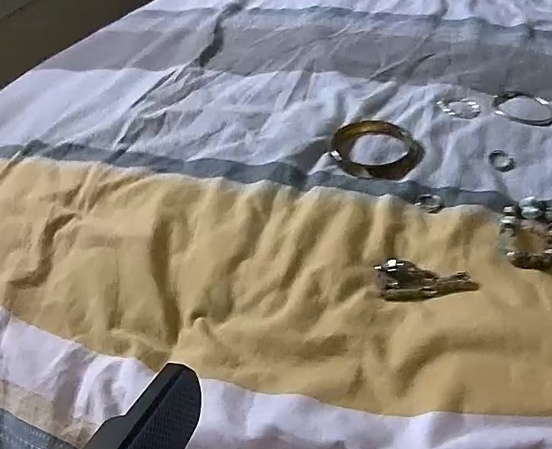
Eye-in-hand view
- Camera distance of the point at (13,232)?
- 390 millimeters
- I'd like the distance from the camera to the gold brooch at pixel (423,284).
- 284 millimeters
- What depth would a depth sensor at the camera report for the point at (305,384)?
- 254 millimeters
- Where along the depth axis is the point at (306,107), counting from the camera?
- 468 millimeters
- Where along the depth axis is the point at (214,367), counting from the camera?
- 272 millimeters
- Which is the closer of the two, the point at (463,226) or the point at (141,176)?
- The point at (463,226)
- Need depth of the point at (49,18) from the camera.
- 1285 millimeters
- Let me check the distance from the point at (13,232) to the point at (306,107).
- 316 millimeters
